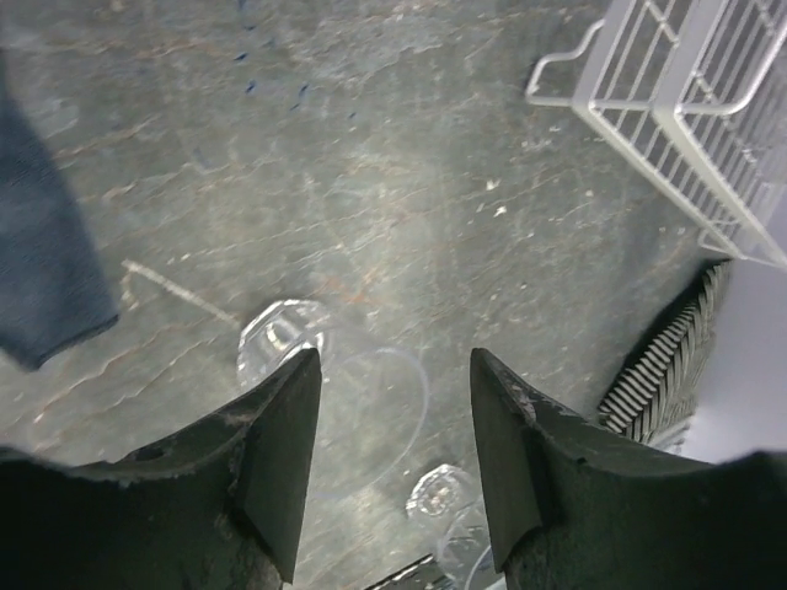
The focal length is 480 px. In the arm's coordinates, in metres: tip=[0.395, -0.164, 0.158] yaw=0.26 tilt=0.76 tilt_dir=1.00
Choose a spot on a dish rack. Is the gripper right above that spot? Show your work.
Dish rack: pixel (681, 85)
Spot straight below the gripper: (241, 246)
Error right in the image ≈ 0.209 m
Error up in the image ≈ 0.079 m
Image right, in the arm's axes = (cos(yaw), sin(yaw)) = (cos(0.26), sin(0.26)) = (0.966, 0.257)
Image up, in the arm's axes = (-sin(yaw), cos(yaw)) = (-0.257, 0.966)
Move = error right · image right + error up · image up = 0.209 · (0.966, 0.257) + 0.079 · (-0.257, 0.966) = (0.182, 0.130) m
Goal = tip + move = (0.395, -0.164) + (0.182, 0.130) = (0.577, -0.034) m
Distance to move = √(0.182² + 0.130²) = 0.224 m
Lined up (within 0.02 m)? 0.224 ≥ 0.02, so no
